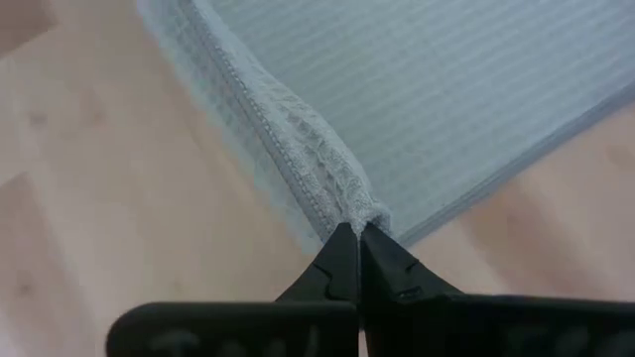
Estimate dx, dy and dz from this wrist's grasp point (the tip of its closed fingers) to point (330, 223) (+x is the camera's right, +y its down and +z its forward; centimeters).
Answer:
(-0.6, -0.2, 1.3)

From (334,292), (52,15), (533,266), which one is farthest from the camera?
(52,15)

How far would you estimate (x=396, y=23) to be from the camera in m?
0.176

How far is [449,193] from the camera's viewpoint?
0.158 metres

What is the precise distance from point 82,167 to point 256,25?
0.409 ft

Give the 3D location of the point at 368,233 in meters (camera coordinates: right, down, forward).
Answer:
(0.015, 0.016, 0.095)

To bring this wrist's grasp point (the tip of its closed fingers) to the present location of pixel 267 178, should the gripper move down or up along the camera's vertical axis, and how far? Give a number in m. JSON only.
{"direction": "up", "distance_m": 0.019}

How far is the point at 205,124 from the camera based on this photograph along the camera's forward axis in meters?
0.174

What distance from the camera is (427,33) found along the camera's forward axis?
174 mm

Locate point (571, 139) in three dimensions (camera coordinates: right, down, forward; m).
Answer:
(0.126, -0.021, 0.159)

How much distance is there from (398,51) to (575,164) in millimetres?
105

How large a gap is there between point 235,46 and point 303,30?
0.039m

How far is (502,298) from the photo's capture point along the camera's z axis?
36mm

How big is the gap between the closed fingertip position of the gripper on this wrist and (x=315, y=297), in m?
0.051

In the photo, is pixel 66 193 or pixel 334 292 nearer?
pixel 334 292

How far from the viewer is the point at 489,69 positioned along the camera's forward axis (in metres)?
0.168

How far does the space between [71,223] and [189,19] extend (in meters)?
0.130

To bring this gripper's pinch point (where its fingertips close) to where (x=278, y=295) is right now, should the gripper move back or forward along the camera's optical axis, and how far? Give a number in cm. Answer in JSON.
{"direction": "forward", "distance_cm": 4.8}

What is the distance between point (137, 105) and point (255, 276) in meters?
0.116

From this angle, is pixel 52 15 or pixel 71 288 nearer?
pixel 71 288

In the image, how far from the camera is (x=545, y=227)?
0.153 m

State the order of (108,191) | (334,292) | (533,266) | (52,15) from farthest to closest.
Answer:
1. (52,15)
2. (108,191)
3. (533,266)
4. (334,292)

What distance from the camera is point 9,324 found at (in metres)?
0.164

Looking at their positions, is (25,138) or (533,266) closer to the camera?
(533,266)

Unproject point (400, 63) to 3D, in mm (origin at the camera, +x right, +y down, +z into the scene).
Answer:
(43, -63, 172)

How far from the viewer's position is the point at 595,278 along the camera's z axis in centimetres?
14.8

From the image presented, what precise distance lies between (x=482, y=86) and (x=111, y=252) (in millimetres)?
212
